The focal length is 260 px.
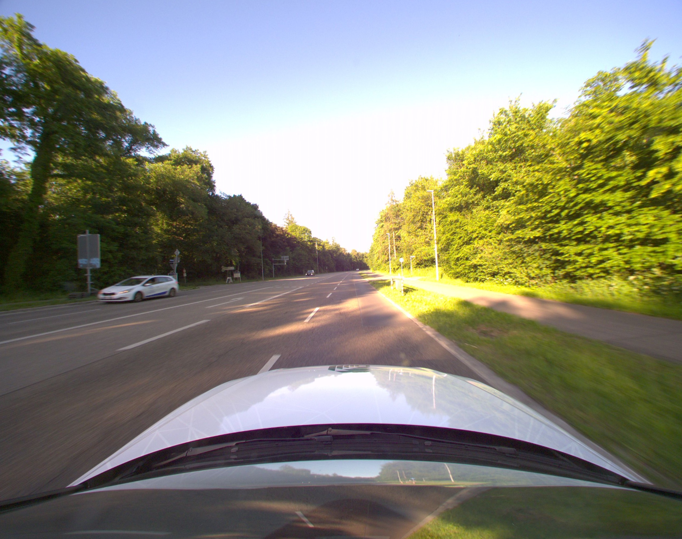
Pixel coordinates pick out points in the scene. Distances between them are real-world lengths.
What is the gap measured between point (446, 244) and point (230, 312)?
21672mm

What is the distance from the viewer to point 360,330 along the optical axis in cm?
656

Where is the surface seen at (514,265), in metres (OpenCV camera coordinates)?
(8.98, -0.14, 13.59)

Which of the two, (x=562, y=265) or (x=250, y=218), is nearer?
(x=562, y=265)

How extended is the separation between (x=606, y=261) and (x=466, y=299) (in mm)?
4817

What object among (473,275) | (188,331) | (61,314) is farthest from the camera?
(473,275)

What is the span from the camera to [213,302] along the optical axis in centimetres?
1362

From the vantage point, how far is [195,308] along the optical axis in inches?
434

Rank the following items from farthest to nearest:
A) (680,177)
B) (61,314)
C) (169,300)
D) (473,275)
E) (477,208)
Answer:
(477,208), (473,275), (169,300), (61,314), (680,177)

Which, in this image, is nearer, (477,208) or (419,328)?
(419,328)

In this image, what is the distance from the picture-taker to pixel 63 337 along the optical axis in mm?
6462

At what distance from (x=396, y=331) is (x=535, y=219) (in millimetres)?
10269

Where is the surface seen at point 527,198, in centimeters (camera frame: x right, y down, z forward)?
(865, -324, 1214)

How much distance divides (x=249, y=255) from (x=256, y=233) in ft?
18.4

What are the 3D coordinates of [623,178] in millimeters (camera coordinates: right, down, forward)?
(8988, -2845, 8263)

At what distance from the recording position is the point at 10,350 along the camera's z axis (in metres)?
5.37

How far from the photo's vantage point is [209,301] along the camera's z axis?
14.0 m

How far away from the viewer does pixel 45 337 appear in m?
6.44

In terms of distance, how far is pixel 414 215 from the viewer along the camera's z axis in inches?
1819

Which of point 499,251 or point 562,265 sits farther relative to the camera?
point 499,251

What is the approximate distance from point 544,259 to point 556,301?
10.7ft

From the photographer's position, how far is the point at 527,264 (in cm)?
1272

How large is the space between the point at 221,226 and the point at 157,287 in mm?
31608
